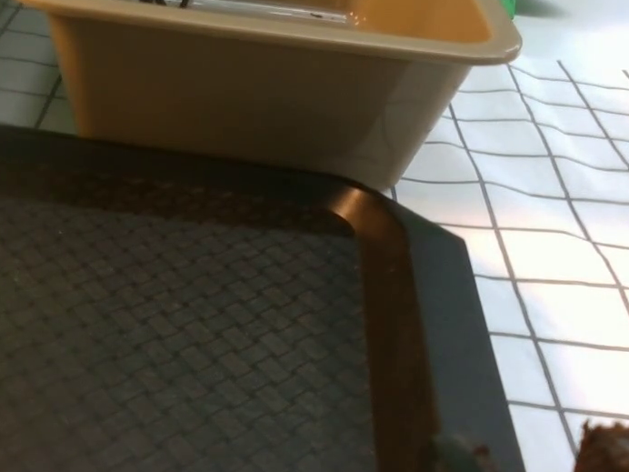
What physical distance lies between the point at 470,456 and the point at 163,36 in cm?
28.4

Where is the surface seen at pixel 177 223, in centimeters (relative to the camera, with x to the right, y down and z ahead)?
(-6.2, -0.6, 36.9)

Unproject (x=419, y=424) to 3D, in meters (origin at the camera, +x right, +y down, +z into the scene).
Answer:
(0.035, 0.063, 0.278)

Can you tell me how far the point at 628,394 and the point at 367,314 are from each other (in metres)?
0.10

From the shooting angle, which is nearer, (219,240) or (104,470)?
(104,470)

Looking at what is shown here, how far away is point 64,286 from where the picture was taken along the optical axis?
0.32 m

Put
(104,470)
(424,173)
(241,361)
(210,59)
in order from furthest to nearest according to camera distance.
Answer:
1. (424,173)
2. (210,59)
3. (241,361)
4. (104,470)

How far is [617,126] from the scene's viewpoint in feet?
1.76

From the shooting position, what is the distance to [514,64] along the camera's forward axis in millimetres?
588

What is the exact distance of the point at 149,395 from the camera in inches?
11.18

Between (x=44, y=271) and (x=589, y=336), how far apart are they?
0.23m

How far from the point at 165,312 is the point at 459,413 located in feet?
0.39

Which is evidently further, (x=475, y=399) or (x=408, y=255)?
(x=408, y=255)

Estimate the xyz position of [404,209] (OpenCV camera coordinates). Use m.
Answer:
(0.040, -0.012, 0.377)

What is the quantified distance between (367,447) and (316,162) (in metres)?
0.17

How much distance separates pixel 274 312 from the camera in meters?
0.33

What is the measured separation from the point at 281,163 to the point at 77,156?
99 mm

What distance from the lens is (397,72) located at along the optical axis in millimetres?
368

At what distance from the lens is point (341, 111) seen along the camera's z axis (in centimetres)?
38.7

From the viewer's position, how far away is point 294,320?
0.33 m

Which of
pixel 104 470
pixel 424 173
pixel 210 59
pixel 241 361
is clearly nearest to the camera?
pixel 104 470

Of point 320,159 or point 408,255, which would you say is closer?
point 408,255

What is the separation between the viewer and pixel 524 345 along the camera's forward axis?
348 mm
